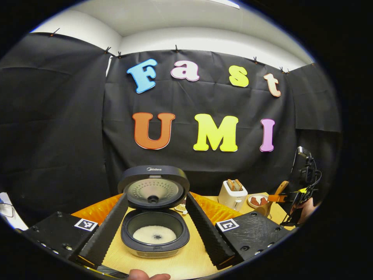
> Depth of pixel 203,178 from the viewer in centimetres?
around 88.6 cm
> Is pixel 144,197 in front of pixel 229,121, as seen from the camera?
yes
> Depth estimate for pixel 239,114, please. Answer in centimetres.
around 92.4 cm
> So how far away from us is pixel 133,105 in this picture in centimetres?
around 87.5 cm
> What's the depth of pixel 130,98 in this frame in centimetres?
around 86.7 cm
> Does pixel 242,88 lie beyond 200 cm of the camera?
no
